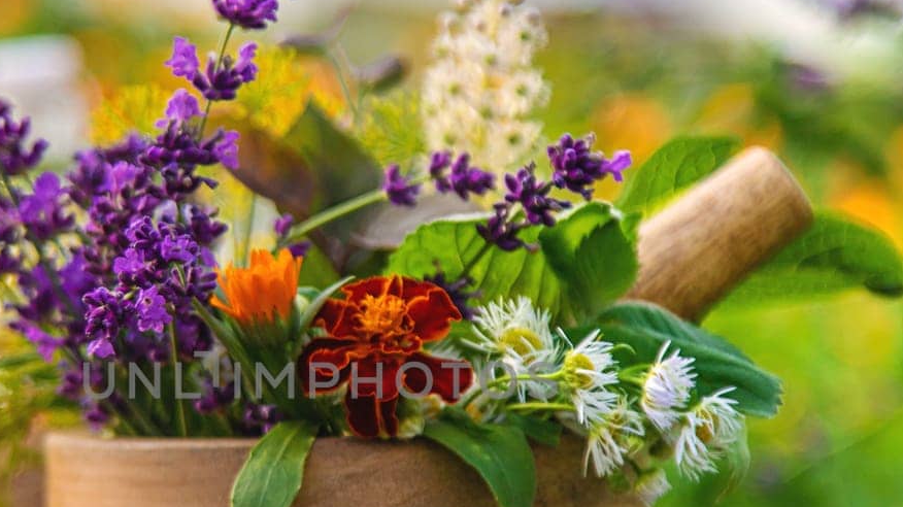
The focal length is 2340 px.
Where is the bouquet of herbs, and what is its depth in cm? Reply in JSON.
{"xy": [357, 263], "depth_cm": 50.2}
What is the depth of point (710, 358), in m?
0.47
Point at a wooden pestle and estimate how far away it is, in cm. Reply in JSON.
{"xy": [720, 233], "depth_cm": 50.7}
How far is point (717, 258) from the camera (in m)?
0.51
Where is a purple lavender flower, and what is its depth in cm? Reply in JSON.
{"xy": [98, 213], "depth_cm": 47.7}
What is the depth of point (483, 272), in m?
0.49
